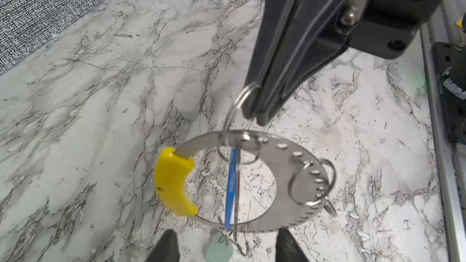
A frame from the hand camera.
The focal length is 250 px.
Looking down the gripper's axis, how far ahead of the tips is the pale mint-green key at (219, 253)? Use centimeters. 10.2 cm
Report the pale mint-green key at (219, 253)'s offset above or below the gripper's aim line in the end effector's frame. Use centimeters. down: 15.8 cm
